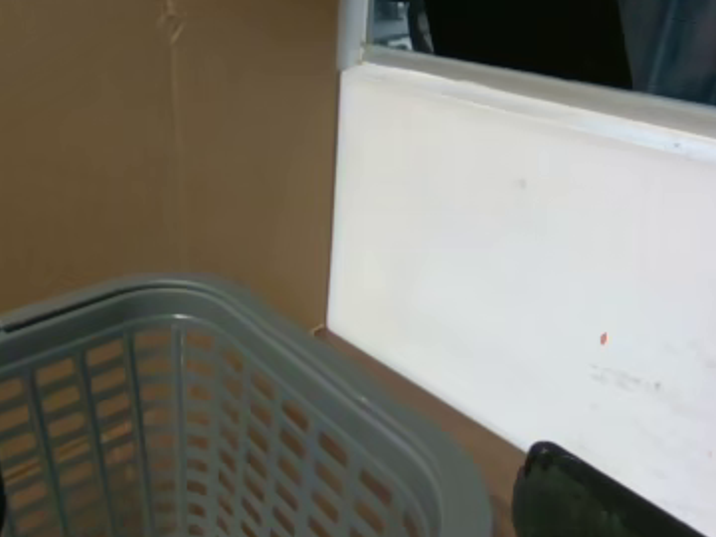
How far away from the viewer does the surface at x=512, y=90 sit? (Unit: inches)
Roughly 25.4in from the viewpoint.
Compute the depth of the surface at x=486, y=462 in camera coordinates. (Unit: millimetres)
Looks like 714mm.
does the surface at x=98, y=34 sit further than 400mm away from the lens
yes
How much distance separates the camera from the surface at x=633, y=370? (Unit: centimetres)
It's roughly 62.5cm from the lens.
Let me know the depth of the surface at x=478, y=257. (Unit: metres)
It's roughly 0.699m from the lens.
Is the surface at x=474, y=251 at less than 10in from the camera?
no
